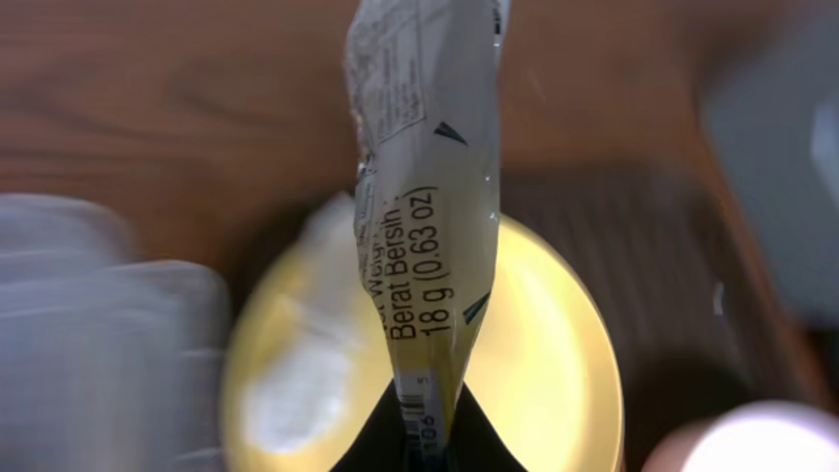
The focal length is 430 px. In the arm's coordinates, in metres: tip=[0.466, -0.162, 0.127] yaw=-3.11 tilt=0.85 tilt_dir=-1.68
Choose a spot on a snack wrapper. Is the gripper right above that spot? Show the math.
Snack wrapper: pixel (409, 203)
Spot straight below the gripper: (380, 398)
Offset right in the image ≈ -0.007 m (measured in the arm's xy plane; from this camera angle, the point appears right of the landing spot)
Offset up in the image ≈ 0.026 m
Image right, in the arm's axes = (cos(yaw), sin(yaw)) = (cos(-3.11), sin(-3.11)) = (-1.000, -0.032)
Image up, in the arm's axes = (-sin(yaw), cos(yaw)) = (0.032, -1.000)
Move = offset right · image right + offset up · image up = -0.007 · (-1.000, -0.032) + 0.026 · (0.032, -1.000) = (0.008, -0.026) m
Goal = tip + move = (0.466, -0.162) + (0.008, -0.026) = (0.474, -0.188) m
Distance to move = √(0.008² + (-0.026)²) = 0.027 m
Lined up (within 0.02 m)? 0.027 ≥ 0.02, so no
